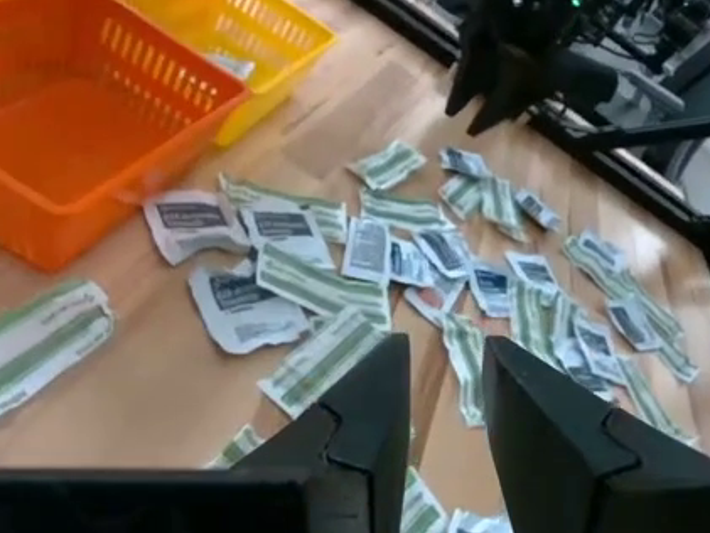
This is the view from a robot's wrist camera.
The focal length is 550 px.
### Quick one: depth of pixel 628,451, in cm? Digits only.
6.0

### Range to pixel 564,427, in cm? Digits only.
6.5

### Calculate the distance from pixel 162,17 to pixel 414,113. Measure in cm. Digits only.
26.1

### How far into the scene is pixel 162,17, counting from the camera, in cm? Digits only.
40.3

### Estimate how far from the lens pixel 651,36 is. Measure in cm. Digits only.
207.1

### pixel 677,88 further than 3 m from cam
no

